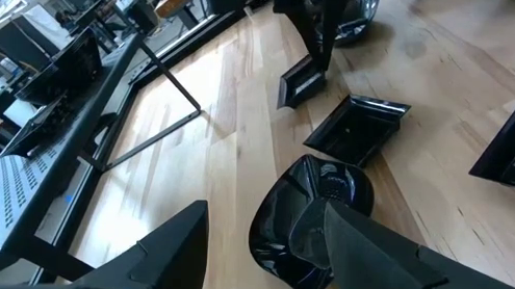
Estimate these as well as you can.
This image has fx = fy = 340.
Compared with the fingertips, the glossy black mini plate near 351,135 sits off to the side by 78 millimetres to the right.
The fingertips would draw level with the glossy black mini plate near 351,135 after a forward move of 170 millimetres.
